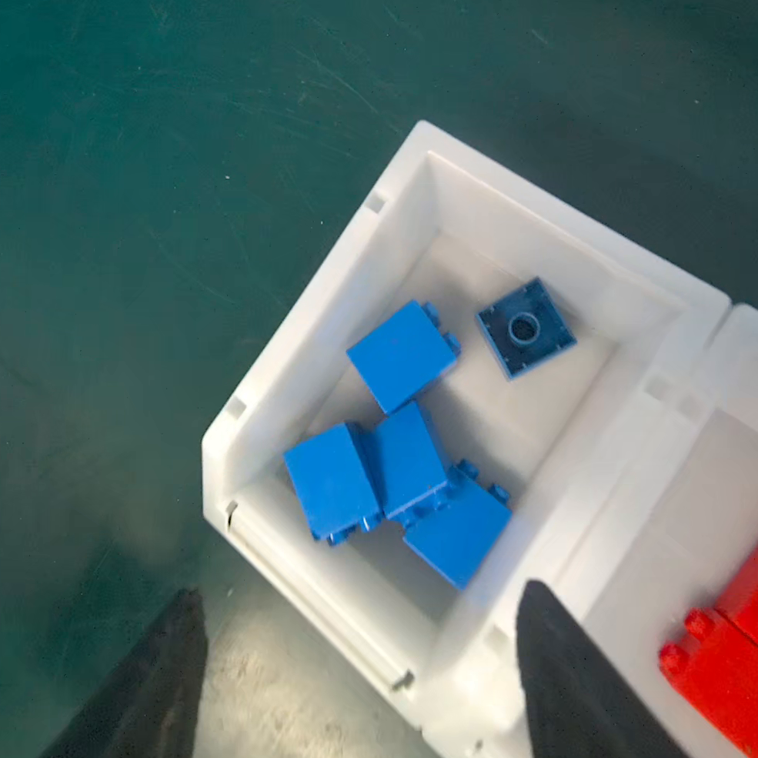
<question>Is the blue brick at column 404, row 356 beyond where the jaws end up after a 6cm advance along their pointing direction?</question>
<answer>yep</answer>
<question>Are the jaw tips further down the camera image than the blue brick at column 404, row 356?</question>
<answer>yep</answer>
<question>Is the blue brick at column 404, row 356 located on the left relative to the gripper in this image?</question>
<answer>nope</answer>
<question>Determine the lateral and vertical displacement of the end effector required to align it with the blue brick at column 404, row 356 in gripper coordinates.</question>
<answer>right by 2.8cm; down by 2.7cm</answer>
